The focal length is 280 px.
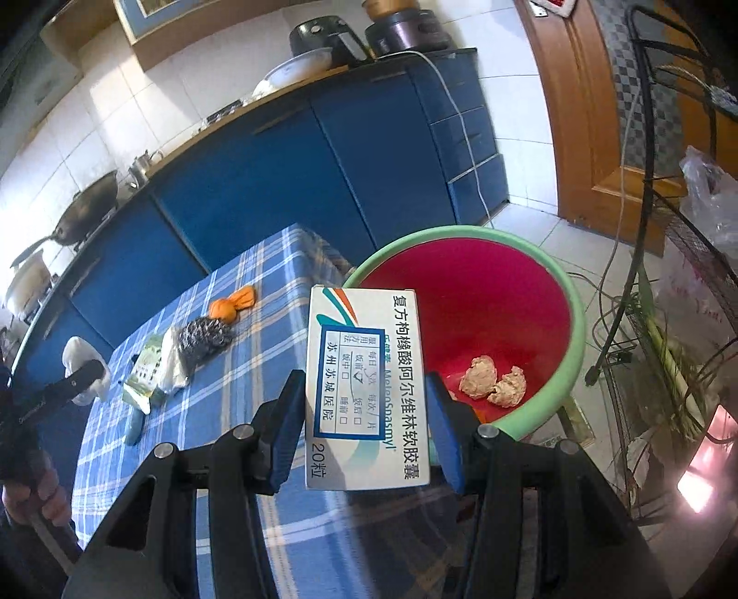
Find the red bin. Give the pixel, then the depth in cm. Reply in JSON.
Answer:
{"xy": [572, 299], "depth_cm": 17.9}

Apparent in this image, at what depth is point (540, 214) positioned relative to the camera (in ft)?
3.546

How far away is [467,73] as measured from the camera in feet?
2.621

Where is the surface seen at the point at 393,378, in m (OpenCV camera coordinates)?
(0.012, 0.031, 0.115)

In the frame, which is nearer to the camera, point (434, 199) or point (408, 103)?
point (408, 103)

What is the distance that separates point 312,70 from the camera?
56.6cm

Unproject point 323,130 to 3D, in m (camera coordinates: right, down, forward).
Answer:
(-0.118, -0.480, 0.668)

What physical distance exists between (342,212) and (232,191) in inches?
13.01

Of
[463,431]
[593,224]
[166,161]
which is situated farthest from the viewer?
[593,224]

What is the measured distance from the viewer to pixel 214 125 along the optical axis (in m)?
0.487

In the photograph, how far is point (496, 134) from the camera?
1012 millimetres

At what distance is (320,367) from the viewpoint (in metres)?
0.113

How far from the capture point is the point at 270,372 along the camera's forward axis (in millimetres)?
224

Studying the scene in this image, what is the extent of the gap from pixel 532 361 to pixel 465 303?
12.4 centimetres

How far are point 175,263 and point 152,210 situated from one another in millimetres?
154

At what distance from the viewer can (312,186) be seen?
72.8 cm

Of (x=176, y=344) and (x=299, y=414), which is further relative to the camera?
(x=176, y=344)

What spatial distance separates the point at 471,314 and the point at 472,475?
1.060 ft
